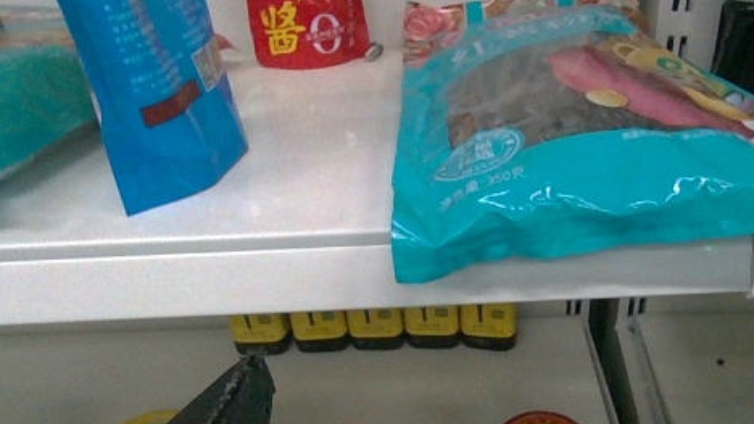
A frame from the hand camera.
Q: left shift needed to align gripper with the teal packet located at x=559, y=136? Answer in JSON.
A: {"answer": false}
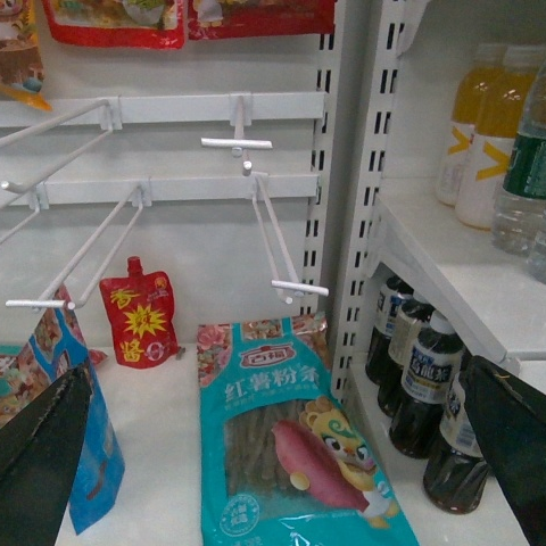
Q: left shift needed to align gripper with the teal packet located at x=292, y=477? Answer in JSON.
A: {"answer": false}
